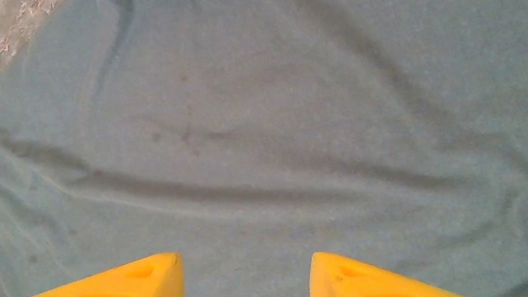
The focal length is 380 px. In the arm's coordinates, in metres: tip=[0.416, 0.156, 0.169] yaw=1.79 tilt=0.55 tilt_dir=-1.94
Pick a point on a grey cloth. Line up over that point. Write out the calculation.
Grey cloth: pixel (302, 76)
Spot straight below the gripper: (360, 151)
Offset right in the image: about -0.036 m
Offset up in the image: about 0.044 m
Image right, in the arm's axes = (cos(yaw), sin(yaw)) = (cos(1.79), sin(1.79)) = (-0.217, 0.976)
Image up, in the arm's axes = (-sin(yaw), cos(yaw)) = (-0.976, -0.217)
Move = offset right * image right + offset up * image up = -0.036 * (-0.217, 0.976) + 0.044 * (-0.976, -0.217) = (-0.035, -0.045) m
Target = tip + move = (0.416, 0.156) + (-0.035, -0.045) = (0.381, 0.111) m
Distance to move = sqrt((-0.035)^2 + (-0.045)^2) = 0.057 m
Lined up to begin with (within 0.02 m)? 0.057 >= 0.02, so no
